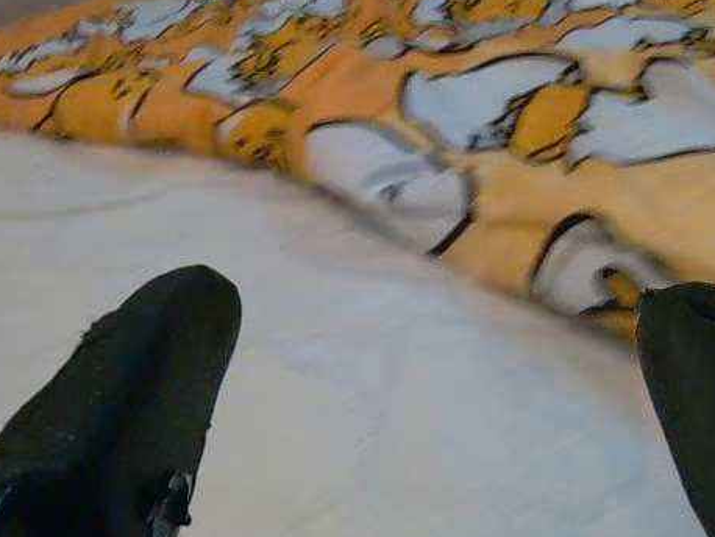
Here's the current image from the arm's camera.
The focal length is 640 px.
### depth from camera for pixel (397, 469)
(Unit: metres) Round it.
~0.29m

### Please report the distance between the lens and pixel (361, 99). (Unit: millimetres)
~438mm

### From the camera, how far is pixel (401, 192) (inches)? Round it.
~15in

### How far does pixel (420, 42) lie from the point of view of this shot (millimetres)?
~542mm

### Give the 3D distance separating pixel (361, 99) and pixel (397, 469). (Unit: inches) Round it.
~10in

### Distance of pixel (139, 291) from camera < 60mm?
no

